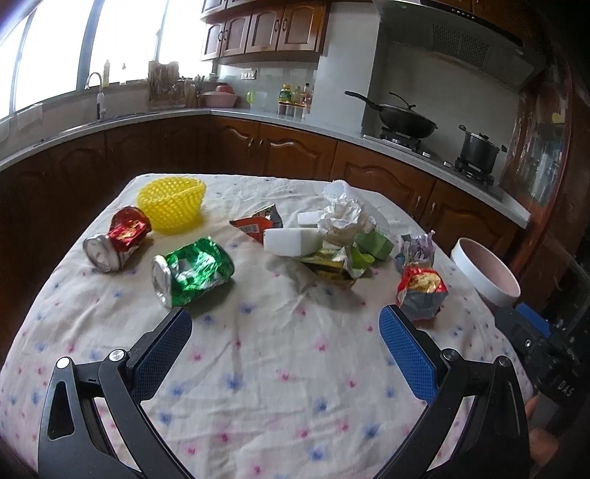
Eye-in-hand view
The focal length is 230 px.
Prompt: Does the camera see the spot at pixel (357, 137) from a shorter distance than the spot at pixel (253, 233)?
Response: No

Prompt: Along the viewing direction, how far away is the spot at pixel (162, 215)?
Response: About 11in.

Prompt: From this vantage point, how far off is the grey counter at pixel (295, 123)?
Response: It's about 40in away.

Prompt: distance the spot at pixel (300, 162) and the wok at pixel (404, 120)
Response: It's about 23in.

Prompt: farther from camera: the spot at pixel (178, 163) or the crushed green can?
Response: I'd go with the spot at pixel (178, 163).

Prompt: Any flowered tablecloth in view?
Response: Yes

